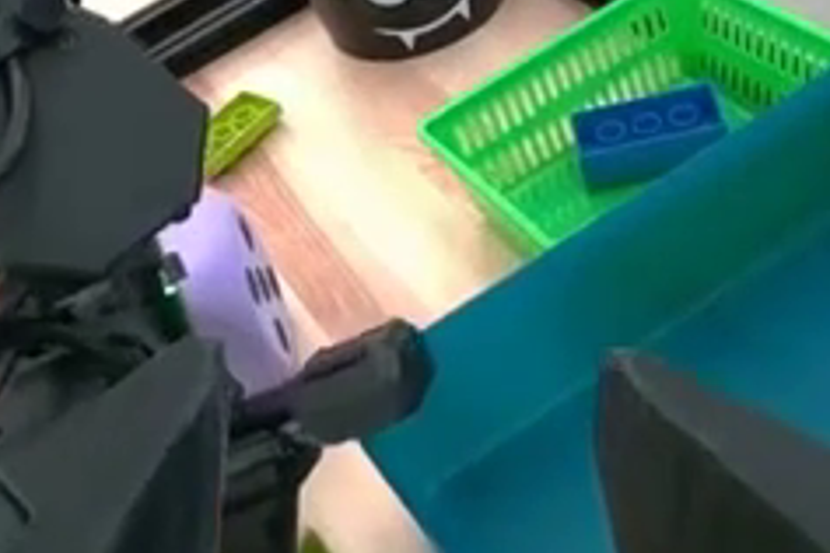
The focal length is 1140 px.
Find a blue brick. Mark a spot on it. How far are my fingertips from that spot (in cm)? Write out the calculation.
Where the fingertips would meet: pixel (418, 386), depth ≈ 10.9 cm
Blue brick: pixel (639, 117), depth ≈ 48.5 cm
Forward = object depth - fingertip depth = 48.5 - 10.9 = 37.6 cm
Right of the fingertips ≈ 13.1 cm
Down from the fingertips ≈ -5.0 cm
Distance = sqrt(forward^2 + right^2 + down^2) = sqrt(37.6^2 + 13.1^2 + (-5.0)^2) = 40.1 cm
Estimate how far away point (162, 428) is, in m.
0.08
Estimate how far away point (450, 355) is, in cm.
41.0
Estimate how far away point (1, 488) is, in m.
0.07
